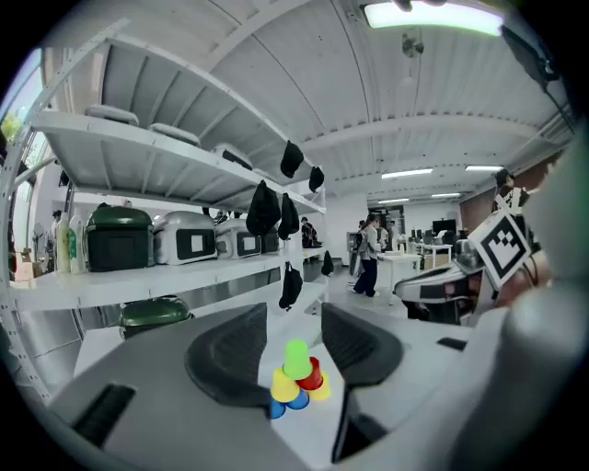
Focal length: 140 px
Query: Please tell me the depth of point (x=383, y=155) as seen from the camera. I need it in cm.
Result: 255.0 cm.
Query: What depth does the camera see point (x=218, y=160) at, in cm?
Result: 45.7 cm.
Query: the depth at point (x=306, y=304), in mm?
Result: 1054 mm.
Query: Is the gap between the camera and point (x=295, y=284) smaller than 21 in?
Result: No.
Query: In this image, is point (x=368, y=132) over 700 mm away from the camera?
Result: Yes.
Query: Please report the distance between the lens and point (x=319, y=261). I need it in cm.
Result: 535.9 cm.
